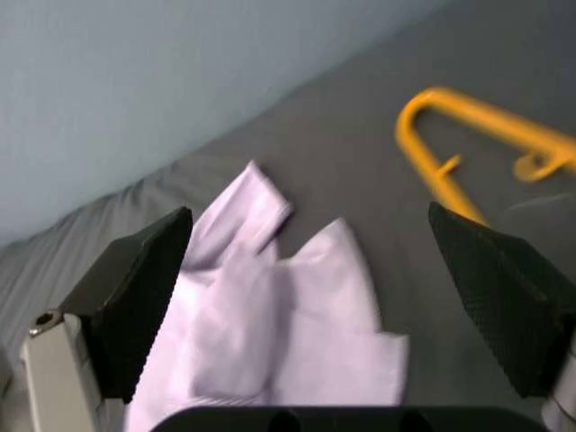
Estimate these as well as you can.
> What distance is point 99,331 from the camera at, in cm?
6.9 cm
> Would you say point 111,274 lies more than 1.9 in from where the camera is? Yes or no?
Yes
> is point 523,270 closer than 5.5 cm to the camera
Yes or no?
No
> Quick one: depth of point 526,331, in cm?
7.5 cm
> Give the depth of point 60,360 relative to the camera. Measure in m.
0.062 m
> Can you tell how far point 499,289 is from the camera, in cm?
8.3 cm
